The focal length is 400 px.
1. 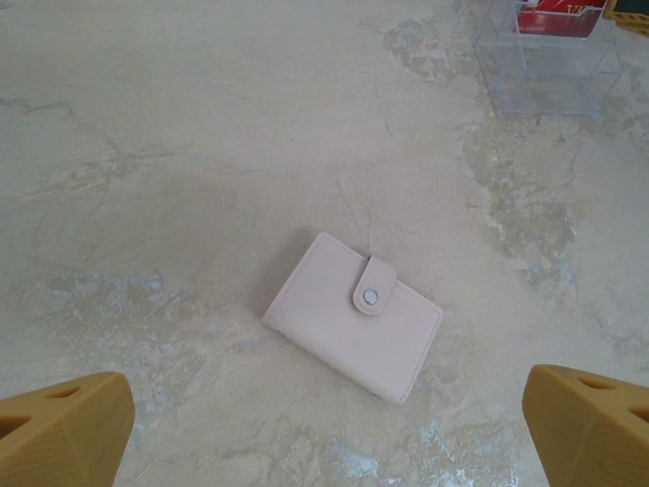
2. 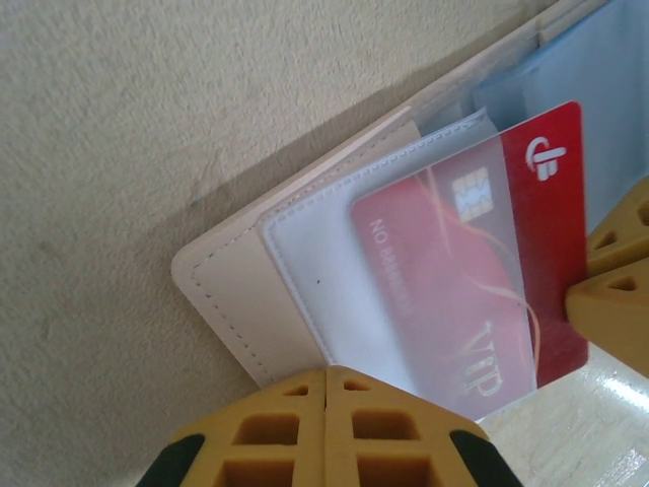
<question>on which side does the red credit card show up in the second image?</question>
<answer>Right.</answer>
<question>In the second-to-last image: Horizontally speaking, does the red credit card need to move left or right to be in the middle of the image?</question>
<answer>Left.</answer>
